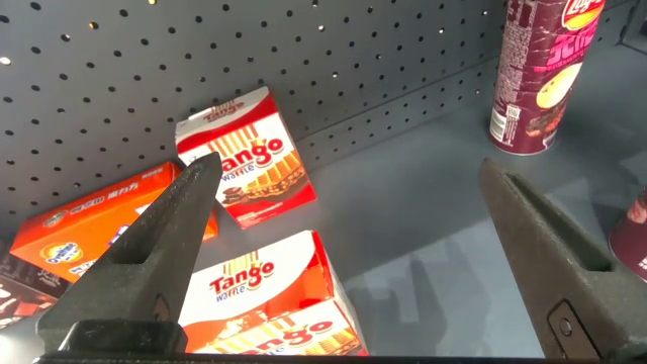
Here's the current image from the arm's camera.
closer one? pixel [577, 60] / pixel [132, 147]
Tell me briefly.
That's pixel [577, 60].
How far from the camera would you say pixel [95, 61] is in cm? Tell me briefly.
That's 27.7 cm.
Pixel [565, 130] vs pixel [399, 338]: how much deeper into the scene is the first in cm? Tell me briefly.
Pixel [565, 130] is 9.6 cm farther back.
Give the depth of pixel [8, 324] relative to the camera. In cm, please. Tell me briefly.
38.8 cm from the camera.
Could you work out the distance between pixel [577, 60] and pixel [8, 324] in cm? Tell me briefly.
I get 66.2 cm.
